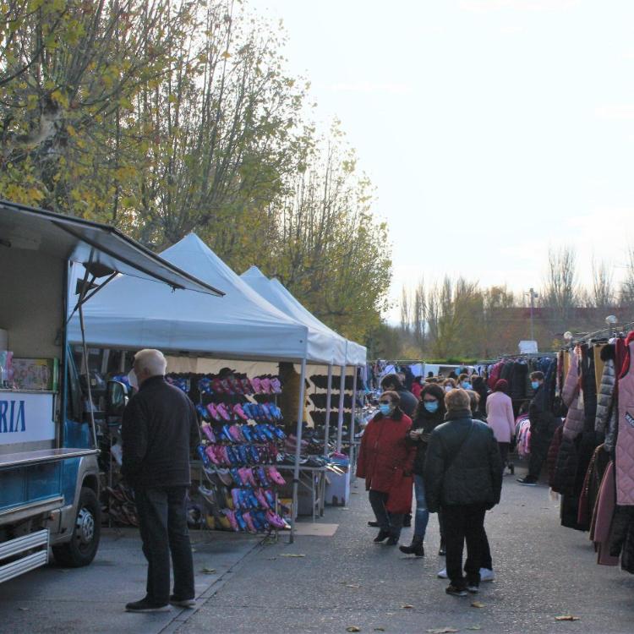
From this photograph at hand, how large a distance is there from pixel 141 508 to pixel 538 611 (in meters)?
3.07

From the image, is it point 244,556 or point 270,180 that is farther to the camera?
point 270,180

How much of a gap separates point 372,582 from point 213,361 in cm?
1281

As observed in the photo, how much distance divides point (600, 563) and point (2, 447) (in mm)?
4885

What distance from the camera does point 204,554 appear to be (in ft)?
34.7

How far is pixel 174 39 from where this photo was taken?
16.7 meters

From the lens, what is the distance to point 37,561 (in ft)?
25.0

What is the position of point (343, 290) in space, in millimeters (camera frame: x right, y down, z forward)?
(1125, -1125, 45219)

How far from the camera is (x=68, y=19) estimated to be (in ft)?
40.5

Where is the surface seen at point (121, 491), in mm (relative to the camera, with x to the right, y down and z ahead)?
(-2208, 1970, 12078)

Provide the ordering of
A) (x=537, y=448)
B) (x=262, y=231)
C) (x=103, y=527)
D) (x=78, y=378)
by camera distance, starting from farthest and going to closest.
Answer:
(x=262, y=231), (x=537, y=448), (x=103, y=527), (x=78, y=378)

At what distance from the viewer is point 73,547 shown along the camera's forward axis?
30.4 feet

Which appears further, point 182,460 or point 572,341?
point 572,341

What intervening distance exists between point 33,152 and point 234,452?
19.4ft

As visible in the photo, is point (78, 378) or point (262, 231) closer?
point (78, 378)

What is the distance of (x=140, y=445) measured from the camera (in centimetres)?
757

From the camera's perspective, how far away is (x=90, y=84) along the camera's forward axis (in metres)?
14.9

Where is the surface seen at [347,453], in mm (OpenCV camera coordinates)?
(562, 2555, 20031)

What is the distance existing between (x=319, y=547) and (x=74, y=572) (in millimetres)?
2899

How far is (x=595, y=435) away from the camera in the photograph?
10.4m

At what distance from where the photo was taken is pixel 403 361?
5456cm

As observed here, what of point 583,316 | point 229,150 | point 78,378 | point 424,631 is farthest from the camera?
point 583,316

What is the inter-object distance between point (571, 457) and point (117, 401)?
459 centimetres
